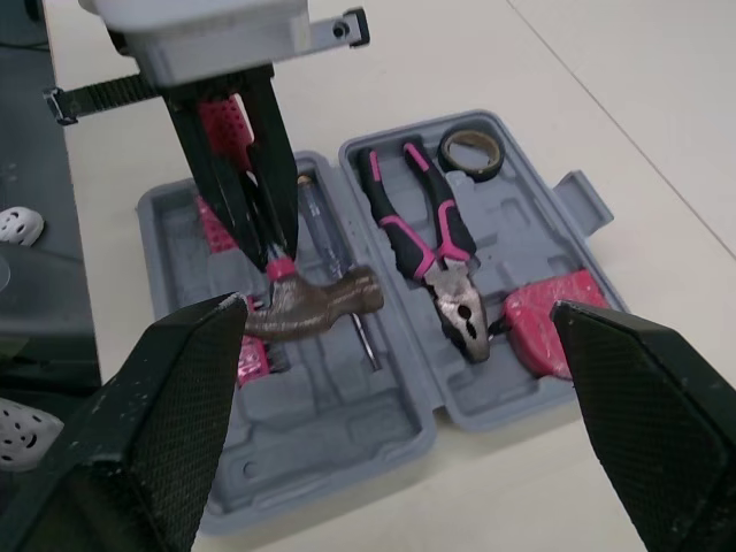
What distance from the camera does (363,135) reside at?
0.969 feet

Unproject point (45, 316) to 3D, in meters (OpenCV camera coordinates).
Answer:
(-0.259, 0.029, 0.358)

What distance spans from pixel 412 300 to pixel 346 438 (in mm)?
80

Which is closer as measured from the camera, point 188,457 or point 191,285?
point 188,457

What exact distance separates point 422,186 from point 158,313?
0.567ft

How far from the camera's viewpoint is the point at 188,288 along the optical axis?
9.96 inches

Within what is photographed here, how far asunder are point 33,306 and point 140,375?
37.2 cm

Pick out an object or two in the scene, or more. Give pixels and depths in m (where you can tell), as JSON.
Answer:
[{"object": "tape roll", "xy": [470, 150], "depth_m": 0.307}, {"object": "pink-handled pliers", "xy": [453, 281], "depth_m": 0.254}, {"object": "red tape measure", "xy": [551, 316]}]

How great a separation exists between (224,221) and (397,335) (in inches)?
4.15

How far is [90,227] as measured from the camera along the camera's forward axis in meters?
0.281

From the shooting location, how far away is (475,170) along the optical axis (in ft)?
0.959

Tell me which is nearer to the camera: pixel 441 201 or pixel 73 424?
pixel 73 424

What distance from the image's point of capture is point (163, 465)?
0.199 feet

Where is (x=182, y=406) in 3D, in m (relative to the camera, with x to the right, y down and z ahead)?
(-0.027, 0.018, 0.066)

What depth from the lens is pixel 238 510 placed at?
0.197 meters

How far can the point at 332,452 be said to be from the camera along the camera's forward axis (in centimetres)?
21.3

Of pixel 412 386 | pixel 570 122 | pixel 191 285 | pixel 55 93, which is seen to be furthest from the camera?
pixel 570 122

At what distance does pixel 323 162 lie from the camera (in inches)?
11.20
